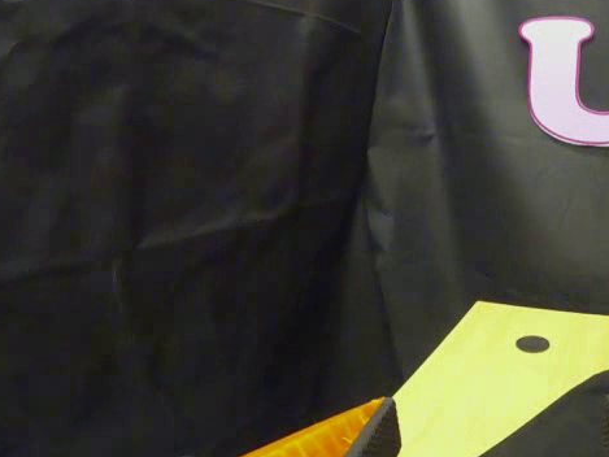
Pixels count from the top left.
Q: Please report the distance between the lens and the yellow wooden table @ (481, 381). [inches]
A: 17.5
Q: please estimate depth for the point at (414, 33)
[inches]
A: 33.4
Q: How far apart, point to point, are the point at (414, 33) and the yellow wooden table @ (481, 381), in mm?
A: 842
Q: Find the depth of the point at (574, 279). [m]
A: 0.667
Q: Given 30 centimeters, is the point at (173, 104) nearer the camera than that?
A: no
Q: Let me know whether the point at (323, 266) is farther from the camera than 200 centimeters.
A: no
